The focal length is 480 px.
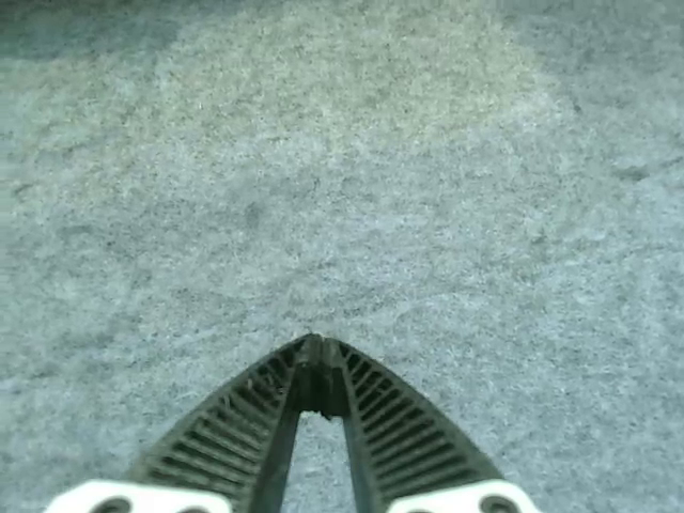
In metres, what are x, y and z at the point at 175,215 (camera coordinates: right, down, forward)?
(-0.074, -0.017, 0.202)

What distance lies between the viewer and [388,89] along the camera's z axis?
0.751ft

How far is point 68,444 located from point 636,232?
0.744 ft

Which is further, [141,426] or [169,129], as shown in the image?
[169,129]

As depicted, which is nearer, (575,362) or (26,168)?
(575,362)

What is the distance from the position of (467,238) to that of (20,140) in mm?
205

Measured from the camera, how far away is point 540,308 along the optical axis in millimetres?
184

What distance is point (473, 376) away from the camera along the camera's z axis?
0.174m

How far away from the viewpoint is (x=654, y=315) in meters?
0.181

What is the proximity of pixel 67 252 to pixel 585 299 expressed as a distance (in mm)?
205

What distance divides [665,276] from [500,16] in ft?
0.491

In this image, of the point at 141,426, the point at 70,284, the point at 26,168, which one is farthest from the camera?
the point at 26,168

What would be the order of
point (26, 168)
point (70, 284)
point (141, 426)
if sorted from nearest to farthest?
1. point (141, 426)
2. point (70, 284)
3. point (26, 168)

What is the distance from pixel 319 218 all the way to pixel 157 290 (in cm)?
7.0

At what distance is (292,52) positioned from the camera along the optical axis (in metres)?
0.240

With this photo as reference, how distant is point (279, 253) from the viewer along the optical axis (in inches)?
7.64

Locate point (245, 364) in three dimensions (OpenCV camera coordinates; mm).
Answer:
(-40, 40, 177)

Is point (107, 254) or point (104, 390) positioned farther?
point (107, 254)

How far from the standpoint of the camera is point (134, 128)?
22.2 cm

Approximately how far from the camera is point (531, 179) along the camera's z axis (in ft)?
0.679

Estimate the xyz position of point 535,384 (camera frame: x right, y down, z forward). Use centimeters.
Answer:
(6.5, 4.5, 17.2)

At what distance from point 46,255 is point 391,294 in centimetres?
14.0

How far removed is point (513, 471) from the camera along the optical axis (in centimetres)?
16.1
